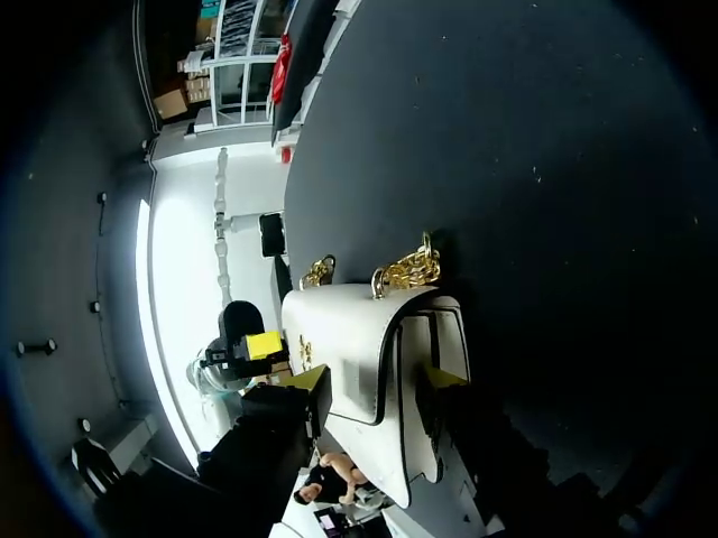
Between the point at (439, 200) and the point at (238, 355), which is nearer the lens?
point at (439, 200)
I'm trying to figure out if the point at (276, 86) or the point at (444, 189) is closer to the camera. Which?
point at (444, 189)
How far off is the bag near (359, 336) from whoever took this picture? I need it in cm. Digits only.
10.4
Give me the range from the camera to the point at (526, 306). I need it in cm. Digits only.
8.4
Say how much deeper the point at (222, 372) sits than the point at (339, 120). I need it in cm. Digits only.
6.9
